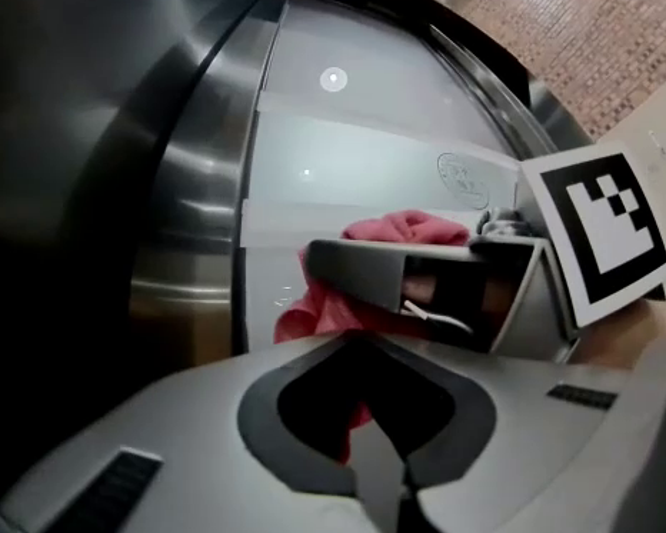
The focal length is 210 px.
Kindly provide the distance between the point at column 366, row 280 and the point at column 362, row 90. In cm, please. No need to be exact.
about 41 centimeters

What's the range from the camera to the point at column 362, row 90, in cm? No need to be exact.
about 32 centimeters

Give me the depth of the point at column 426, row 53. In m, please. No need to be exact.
about 0.59 meters

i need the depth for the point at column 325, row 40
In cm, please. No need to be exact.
about 35 centimeters

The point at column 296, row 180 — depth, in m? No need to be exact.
about 0.22 meters

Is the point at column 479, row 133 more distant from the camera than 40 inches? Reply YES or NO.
NO

